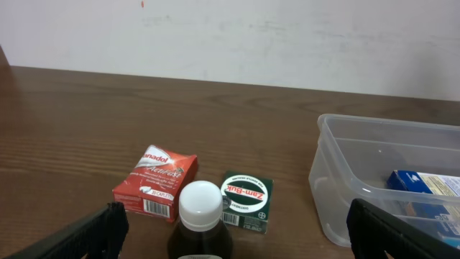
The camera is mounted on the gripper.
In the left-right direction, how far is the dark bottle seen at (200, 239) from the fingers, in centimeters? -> 2.1 cm left
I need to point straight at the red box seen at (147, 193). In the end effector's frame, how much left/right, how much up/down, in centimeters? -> 9.1 cm left / 10.1 cm down
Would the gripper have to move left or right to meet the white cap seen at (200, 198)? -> left
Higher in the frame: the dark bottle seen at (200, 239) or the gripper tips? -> the gripper tips
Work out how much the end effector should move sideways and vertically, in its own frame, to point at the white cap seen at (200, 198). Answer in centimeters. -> 2.1 cm left / 4.0 cm down
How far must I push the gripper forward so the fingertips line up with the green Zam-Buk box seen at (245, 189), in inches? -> about 5.9 in
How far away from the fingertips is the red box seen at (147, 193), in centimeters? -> about 18.6 cm
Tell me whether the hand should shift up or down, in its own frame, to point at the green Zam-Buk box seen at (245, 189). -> down
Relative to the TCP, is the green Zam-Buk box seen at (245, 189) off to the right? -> yep
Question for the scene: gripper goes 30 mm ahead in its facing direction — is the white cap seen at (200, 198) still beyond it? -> yep
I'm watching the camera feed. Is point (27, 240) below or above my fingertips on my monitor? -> below
